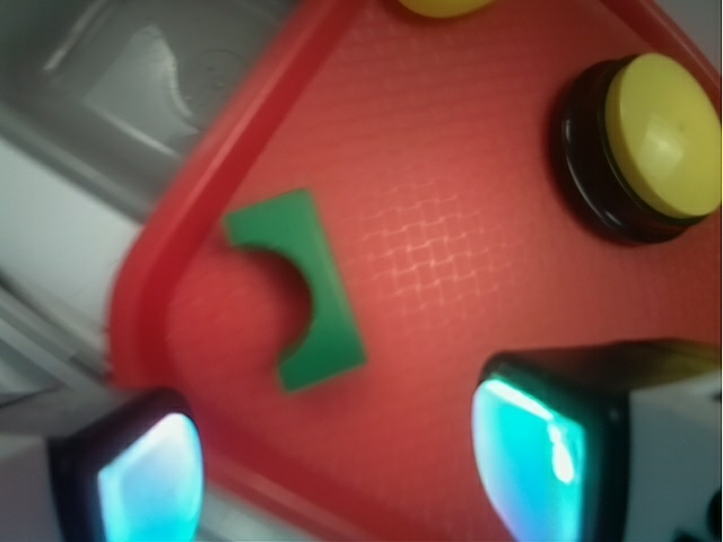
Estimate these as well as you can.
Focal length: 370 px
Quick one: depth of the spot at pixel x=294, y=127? 15.2 centimetres from the camera.
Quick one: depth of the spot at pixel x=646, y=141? 13.3 centimetres from the camera.
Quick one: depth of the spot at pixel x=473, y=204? 15.9 centimetres from the camera.
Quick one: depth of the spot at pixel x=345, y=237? 15.2 centimetres from the camera.
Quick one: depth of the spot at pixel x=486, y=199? 16.0 centimetres from the camera.
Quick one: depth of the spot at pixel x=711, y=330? 17.2 centimetres from the camera.
